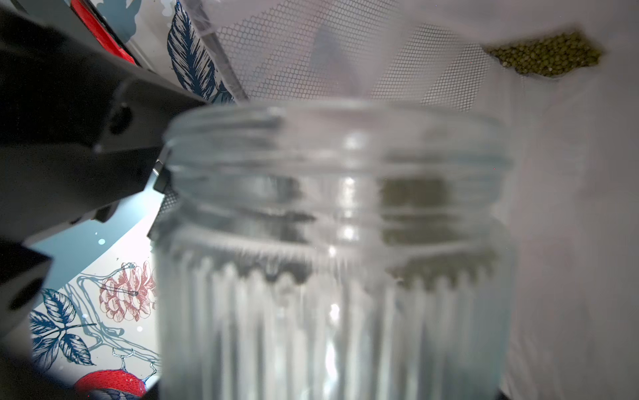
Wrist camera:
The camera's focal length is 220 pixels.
(1) Which is nearer in depth, pixel 108,357 or the mung beans near 545,55?
Solution: mung beans near 545,55
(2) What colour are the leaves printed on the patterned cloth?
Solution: Dark blue
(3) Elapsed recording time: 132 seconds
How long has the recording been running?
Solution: 132 seconds
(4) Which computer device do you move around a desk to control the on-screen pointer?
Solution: A mouse
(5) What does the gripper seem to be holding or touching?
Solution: Apparently a clear glass jar
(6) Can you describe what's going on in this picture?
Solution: A clear ribbed glass jar with a threaded rim fills the middle of the view, close to the camera. Behind it are a pale surface with a pile of small green beans, some light mesh, and a cloth printed with blue leaves and red details. Dark gripper parts show on the left.
(7) Estimate the true distance between the mung beans near 545,55 and pixel 254,95. Give it in centimeters. Just the number.
Solution: 25.5
